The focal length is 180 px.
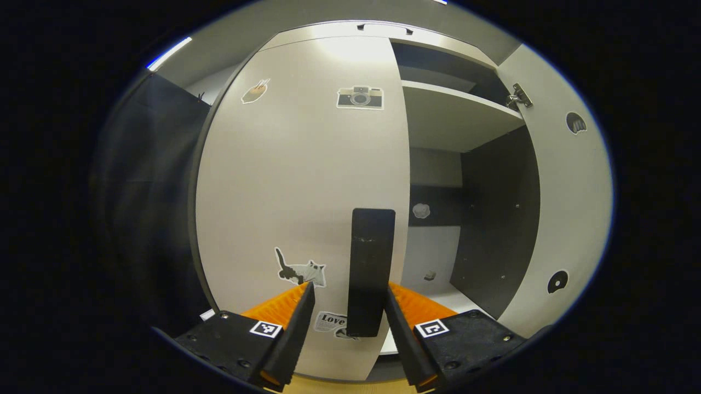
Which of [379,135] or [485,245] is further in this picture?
[485,245]

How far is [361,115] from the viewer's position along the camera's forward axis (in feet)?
0.517

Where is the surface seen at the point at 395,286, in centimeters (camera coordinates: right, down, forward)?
(3.9, 8.2, 12.5)

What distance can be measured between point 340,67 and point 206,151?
0.214 m

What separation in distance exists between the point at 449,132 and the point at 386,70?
0.214 m

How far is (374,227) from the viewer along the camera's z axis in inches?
4.60

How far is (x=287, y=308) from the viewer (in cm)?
9.4

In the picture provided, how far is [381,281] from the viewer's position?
0.118m

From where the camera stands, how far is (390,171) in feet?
0.505

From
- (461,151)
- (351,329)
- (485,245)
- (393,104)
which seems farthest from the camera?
(461,151)

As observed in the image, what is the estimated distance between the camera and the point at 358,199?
155 millimetres

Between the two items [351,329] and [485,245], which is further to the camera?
[485,245]

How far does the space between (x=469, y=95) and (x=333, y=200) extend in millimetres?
261

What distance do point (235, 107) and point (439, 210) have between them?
52.4cm

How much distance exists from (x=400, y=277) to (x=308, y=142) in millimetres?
173

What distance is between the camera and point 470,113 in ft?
0.666

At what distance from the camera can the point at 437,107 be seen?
0.214 m

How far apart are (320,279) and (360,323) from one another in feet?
0.208

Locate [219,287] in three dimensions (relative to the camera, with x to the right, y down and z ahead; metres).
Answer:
(-0.177, 0.137, 0.162)

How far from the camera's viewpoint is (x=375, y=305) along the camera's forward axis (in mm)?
117

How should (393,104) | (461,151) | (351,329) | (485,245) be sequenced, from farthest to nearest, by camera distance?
(461,151) > (485,245) > (393,104) > (351,329)

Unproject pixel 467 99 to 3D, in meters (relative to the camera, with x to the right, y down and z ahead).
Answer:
(0.172, -0.164, 0.168)

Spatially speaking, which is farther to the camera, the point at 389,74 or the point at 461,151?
the point at 461,151
